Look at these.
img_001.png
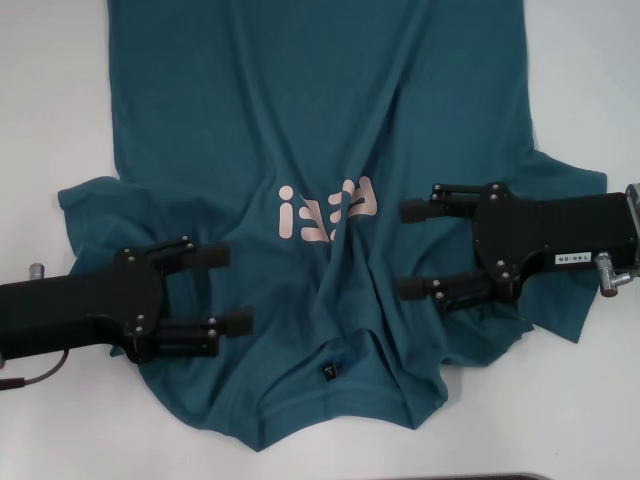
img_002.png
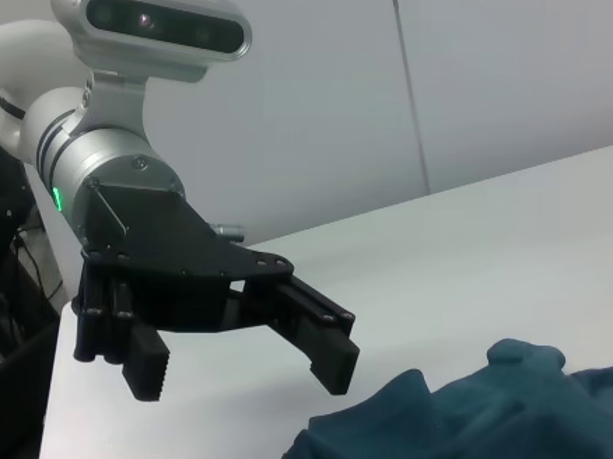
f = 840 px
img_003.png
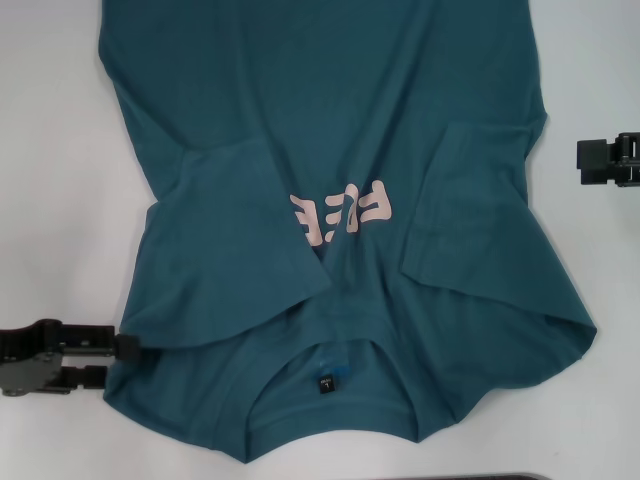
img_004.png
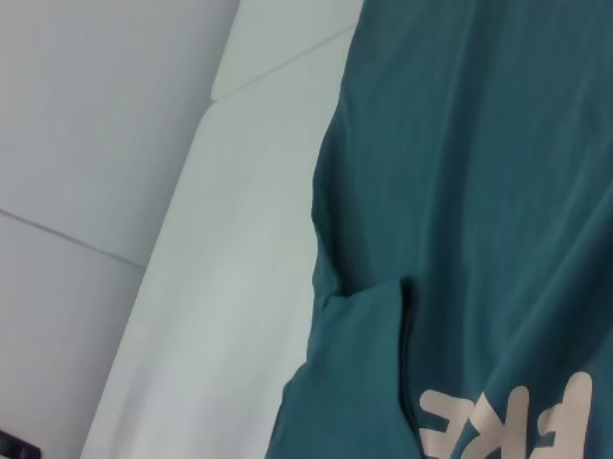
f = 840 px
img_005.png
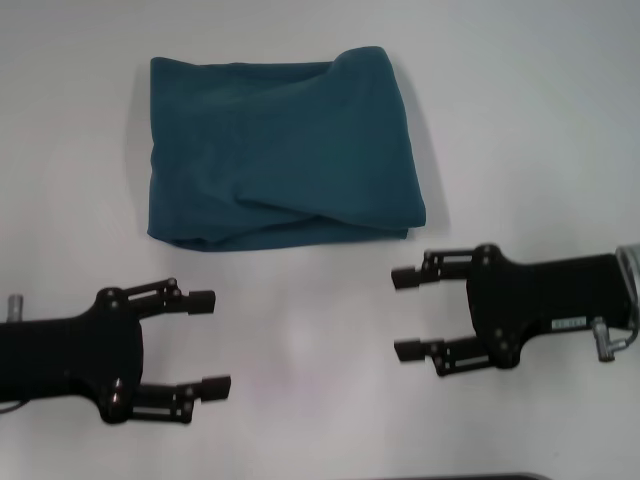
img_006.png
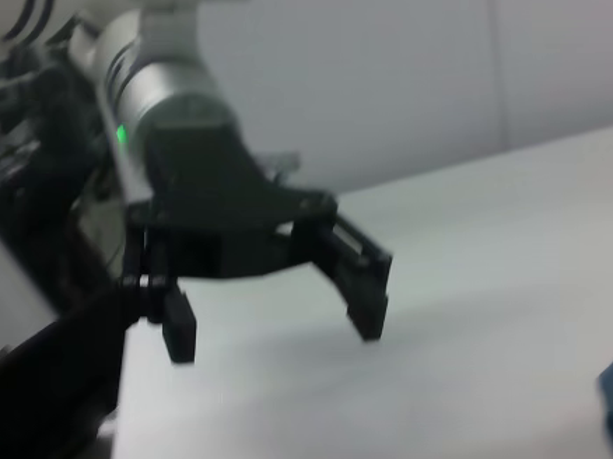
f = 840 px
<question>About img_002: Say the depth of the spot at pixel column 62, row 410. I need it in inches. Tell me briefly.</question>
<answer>Close to 23.8 in.</answer>
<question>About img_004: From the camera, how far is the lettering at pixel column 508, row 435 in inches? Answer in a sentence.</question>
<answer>It's about 15.1 in away.</answer>
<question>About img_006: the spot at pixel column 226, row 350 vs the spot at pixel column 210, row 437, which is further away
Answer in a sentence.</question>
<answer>The farther one is the spot at pixel column 226, row 350.</answer>
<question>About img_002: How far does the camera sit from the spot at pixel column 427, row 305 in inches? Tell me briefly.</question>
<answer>Estimated at 25.0 in.</answer>
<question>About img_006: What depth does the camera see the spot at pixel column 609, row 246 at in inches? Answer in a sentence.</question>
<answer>I'd estimate 23.3 in.</answer>
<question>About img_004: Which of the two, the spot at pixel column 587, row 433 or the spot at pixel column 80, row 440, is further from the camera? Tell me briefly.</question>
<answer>Farther: the spot at pixel column 80, row 440</answer>
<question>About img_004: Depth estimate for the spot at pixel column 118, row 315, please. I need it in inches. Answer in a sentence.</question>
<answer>I'd estimate 40.6 in.</answer>
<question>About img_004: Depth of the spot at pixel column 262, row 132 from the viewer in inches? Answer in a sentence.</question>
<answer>That's 32.8 in.</answer>
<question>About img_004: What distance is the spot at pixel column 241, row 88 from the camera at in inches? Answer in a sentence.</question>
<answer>It's about 36.9 in away.</answer>
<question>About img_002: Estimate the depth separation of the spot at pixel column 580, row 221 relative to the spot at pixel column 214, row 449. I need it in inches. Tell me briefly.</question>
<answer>Roughly 8.3 in.</answer>
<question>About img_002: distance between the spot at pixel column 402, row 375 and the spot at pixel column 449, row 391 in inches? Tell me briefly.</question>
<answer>Around 1.3 in, point to point.</answer>
